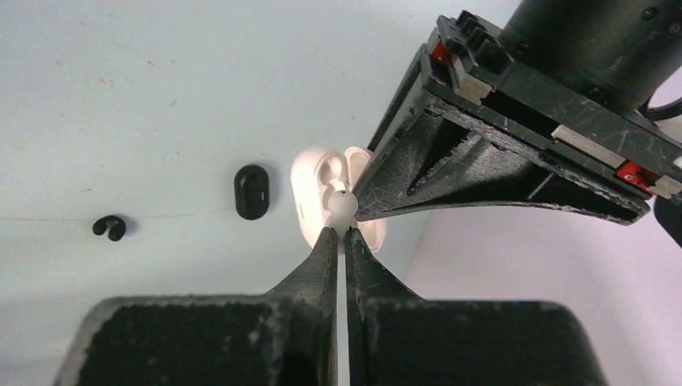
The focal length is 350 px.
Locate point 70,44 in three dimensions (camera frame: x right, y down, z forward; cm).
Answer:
(-20.8, -11.4, 26.0)

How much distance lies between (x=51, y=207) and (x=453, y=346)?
375 millimetres

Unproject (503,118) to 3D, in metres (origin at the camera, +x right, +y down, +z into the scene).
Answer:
(0.054, -0.026, 0.118)

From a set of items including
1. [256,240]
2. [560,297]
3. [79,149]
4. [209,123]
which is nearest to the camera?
[79,149]

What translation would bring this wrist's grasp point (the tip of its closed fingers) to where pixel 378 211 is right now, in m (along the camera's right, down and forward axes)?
(0.018, -0.009, 0.021)

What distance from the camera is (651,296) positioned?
399mm

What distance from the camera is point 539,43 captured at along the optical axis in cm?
11.8

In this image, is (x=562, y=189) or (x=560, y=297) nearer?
(x=562, y=189)

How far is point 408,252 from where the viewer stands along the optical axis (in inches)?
25.89

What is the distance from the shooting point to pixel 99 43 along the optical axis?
0.270 meters

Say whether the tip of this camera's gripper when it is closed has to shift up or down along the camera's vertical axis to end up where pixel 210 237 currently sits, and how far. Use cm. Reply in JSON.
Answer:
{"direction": "down", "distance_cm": 3.3}

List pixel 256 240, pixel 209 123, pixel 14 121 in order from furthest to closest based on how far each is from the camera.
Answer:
1. pixel 256 240
2. pixel 209 123
3. pixel 14 121

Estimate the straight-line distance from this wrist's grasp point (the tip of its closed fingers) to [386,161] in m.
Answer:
0.037

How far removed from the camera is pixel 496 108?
0.118 metres

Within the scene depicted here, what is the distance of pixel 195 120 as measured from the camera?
0.336 m

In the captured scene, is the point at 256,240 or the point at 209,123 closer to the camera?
the point at 209,123

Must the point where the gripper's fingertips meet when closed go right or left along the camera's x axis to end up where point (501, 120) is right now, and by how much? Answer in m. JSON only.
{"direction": "right", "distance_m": 0.055}

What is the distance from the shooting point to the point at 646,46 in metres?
0.106

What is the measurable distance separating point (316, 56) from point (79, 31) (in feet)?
0.693

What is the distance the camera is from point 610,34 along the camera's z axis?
10.6 cm

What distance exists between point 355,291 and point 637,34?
114 millimetres

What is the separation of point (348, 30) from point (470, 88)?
1.067 feet

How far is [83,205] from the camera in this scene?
31.1cm

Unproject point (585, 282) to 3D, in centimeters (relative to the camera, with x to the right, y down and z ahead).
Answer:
(31.7, 11.6, 44.9)

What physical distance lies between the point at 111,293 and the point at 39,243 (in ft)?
0.287

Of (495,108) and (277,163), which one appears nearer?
(495,108)

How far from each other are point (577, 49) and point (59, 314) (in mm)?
456
